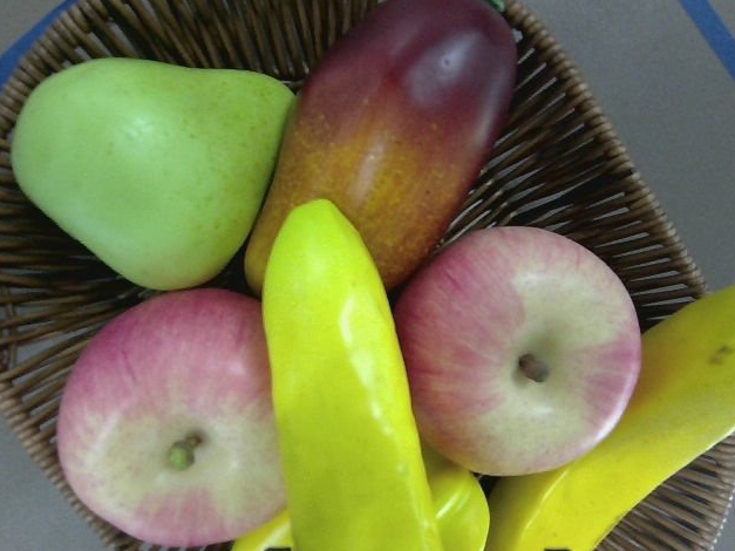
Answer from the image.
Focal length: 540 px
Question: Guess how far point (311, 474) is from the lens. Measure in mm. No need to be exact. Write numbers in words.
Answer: One hundred forty millimetres.

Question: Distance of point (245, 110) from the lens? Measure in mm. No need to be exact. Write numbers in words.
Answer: One hundred sixty-seven millimetres.

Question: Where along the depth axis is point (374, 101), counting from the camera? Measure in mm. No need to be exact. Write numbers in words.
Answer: One hundred fifty-seven millimetres.

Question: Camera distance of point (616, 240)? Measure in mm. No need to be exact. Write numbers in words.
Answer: Two hundred seven millimetres.

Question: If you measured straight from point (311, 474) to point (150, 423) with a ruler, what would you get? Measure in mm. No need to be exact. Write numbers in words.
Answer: Forty-nine millimetres.

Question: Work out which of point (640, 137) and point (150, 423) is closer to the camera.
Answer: Point (150, 423).

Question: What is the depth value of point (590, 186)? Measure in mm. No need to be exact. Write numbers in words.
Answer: Two hundred one millimetres.

